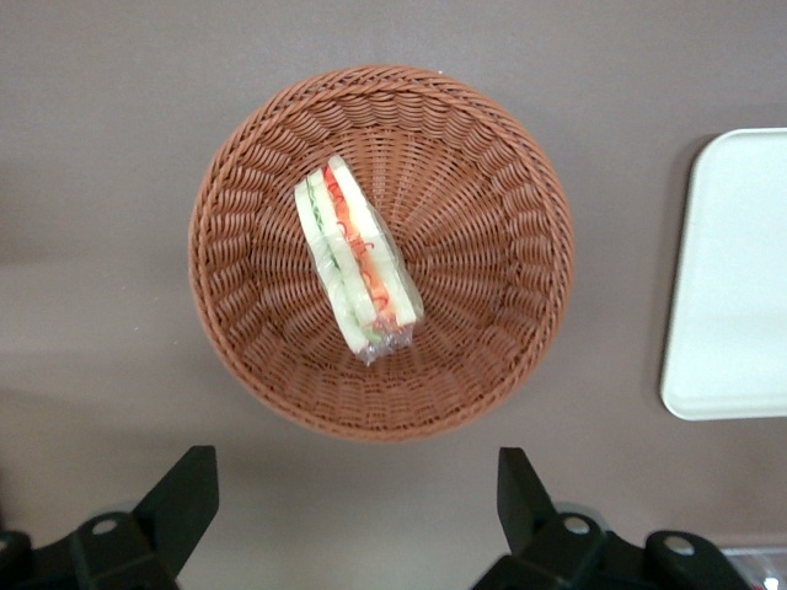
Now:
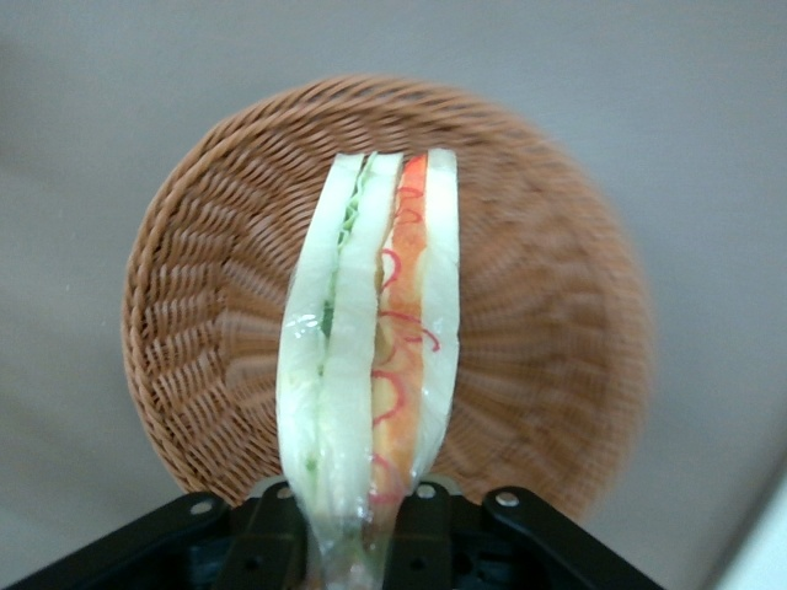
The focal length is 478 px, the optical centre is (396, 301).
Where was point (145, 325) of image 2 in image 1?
[220, 319]
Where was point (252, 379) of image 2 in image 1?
[304, 330]
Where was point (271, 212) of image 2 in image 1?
[269, 203]
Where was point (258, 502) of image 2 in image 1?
on the gripper
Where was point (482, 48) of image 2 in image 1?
[367, 26]
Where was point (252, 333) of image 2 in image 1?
[290, 297]
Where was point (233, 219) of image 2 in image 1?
[245, 220]
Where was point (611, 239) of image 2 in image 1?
[506, 122]
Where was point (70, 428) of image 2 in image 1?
[185, 430]
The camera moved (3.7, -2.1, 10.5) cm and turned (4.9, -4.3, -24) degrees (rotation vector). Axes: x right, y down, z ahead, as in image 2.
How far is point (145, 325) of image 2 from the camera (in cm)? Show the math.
In image 1: (220, 319)
Lens distortion: small
With the camera's turn undone = (220, 319) rotated by (-4.9, 4.3, 24) degrees = (258, 294)
Shift in x = 258 - 145 = 113 px
Pixels from centre = 258 - 396 = -138 px
Depth = (focal length * move right - pixels from centre * move ahead) / shift = (478 * 3.7 - (-138) * 10.5) / 113 = (1768.6 - (-1449)) / 113 = 3217.6 / 113 = 28.5 cm
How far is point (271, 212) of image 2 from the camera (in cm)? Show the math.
In image 1: (269, 203)
Lens distortion: small
With the camera's turn undone = (269, 203) rotated by (-4.9, 4.3, 24) degrees = (348, 211)
Shift in x = 348 - 271 = 77 px
Pixels from centre = 348 - 396 = -48 px
Depth = (focal length * move right - pixels from centre * move ahead) / shift = (478 * 3.7 - (-48) * 10.5) / 77 = (1768.6 - (-504)) / 77 = 2272.6 / 77 = 29.5 cm
